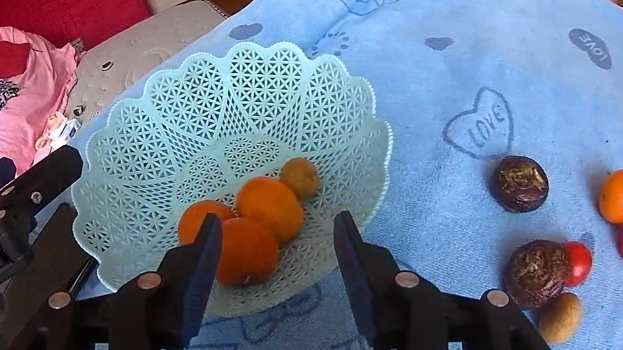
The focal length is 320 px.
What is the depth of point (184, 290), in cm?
7.5
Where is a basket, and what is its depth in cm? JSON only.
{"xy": [210, 124], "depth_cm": 27.3}
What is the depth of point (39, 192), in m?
0.105
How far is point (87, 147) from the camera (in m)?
0.209
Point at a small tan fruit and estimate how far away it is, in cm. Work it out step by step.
Pixel: (299, 172)
Endpoints: (286, 161), (316, 192)
Size in pixels = √((316 − 286)² + (192 − 161)²) = 43 px
True size ≈ 2.8 cm
Depth = focal length × true size ÷ size in pixels = 320 × 2.8 ÷ 43 = 20.8 cm
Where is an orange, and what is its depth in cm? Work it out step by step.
Pixel: (265, 200)
Endpoints: (242, 186), (301, 226)
Size in pixels = √((301 − 242)² + (226 − 186)²) = 71 px
True size ≈ 4.3 cm
Depth = focal length × true size ÷ size in pixels = 320 × 4.3 ÷ 71 = 19.4 cm
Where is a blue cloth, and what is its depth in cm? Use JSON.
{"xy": [484, 64], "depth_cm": 25.0}
